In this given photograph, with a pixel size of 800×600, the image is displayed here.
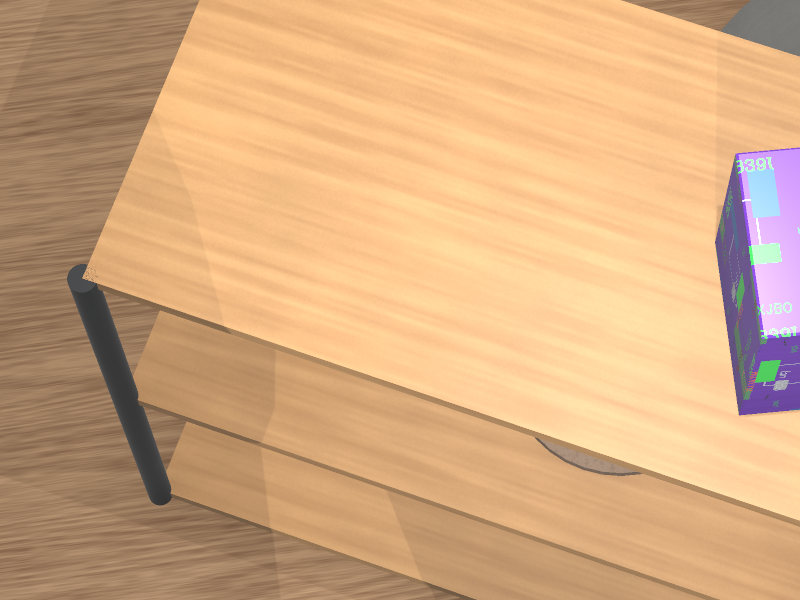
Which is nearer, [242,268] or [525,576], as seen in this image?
[242,268]

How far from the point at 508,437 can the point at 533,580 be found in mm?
138

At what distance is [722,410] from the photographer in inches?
39.07

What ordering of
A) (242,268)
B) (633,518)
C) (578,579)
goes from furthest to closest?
1. (578,579)
2. (633,518)
3. (242,268)

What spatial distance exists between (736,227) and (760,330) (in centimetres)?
4.9

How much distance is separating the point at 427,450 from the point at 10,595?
233 mm

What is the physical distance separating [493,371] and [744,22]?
0.382m

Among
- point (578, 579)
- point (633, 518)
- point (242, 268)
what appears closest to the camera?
point (242, 268)

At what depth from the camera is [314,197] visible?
3.352ft

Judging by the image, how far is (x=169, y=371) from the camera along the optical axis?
3.754 ft

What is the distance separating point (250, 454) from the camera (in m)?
1.273

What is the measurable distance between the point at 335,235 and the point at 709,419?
0.478 ft

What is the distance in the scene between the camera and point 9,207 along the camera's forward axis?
1322 millimetres

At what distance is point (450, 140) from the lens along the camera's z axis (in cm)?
102.8

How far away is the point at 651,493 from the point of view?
1123mm

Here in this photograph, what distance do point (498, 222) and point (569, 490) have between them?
0.151m

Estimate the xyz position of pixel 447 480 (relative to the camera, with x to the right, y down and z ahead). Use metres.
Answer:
(0.018, 0.070, 1.127)

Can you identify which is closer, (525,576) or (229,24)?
(229,24)

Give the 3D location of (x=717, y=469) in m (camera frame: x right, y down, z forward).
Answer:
(0.108, 0.058, 0.985)

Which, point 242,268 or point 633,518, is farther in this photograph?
point 633,518

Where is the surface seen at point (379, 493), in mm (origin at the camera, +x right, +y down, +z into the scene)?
(-9, 85, 1266)

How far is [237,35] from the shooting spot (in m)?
1.043

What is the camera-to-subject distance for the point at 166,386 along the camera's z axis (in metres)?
1.142
